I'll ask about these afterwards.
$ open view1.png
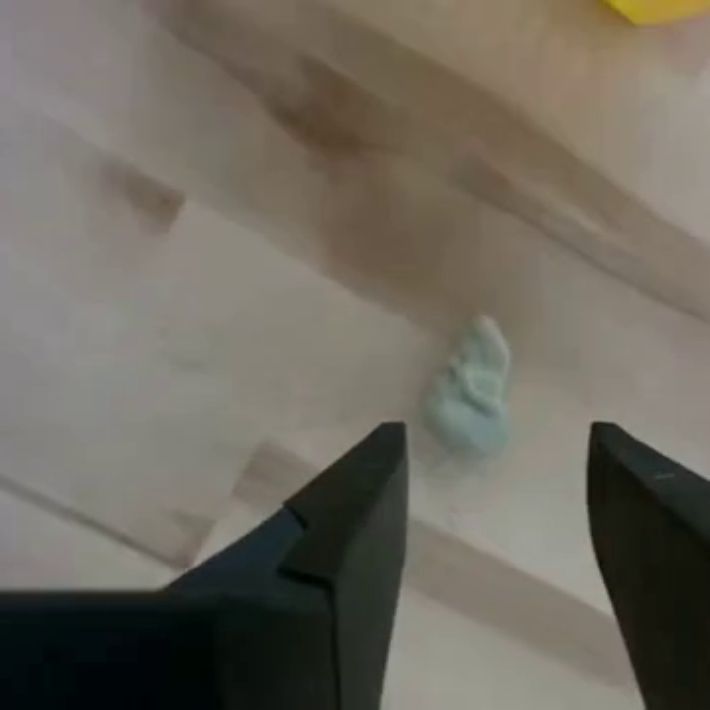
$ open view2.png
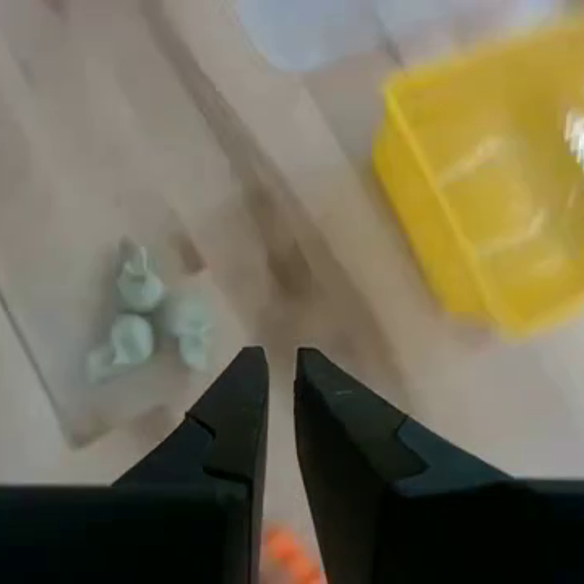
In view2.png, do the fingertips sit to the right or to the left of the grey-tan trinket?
Right.
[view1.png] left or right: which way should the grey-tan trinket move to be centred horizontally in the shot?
Left.
